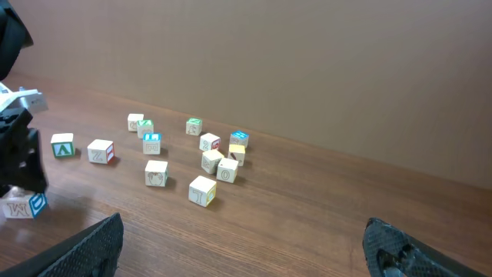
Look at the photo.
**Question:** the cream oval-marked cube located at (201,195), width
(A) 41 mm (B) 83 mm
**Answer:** A

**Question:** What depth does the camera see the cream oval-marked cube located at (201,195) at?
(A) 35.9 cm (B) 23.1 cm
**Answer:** A

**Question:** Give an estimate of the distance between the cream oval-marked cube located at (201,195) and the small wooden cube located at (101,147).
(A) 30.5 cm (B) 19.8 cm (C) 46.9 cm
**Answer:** B

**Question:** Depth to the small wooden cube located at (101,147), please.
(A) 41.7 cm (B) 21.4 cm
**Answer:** A

